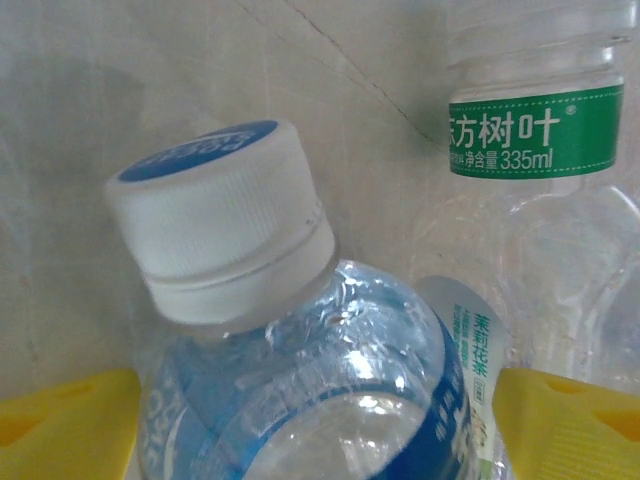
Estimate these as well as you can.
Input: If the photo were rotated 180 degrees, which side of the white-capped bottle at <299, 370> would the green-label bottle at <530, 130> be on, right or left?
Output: Left
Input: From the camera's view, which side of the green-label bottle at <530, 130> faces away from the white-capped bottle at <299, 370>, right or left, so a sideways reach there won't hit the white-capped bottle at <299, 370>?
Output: Right
